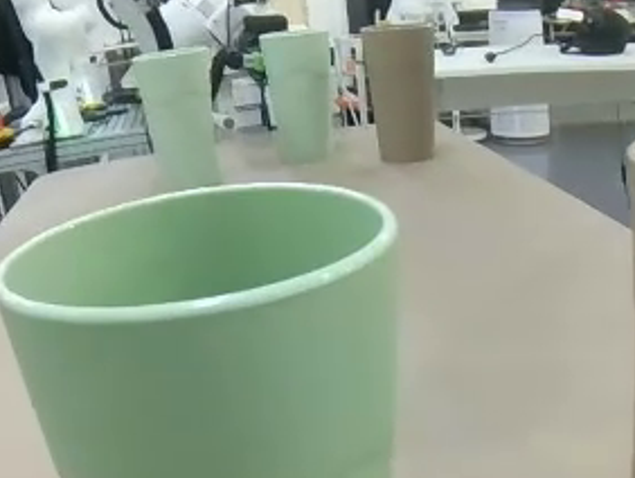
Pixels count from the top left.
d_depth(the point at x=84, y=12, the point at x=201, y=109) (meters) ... 1.87
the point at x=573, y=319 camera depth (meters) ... 0.50
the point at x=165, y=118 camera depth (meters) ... 0.91
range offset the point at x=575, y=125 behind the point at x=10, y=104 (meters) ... 1.80
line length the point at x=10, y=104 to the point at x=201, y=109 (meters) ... 2.79
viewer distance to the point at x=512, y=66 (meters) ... 1.91
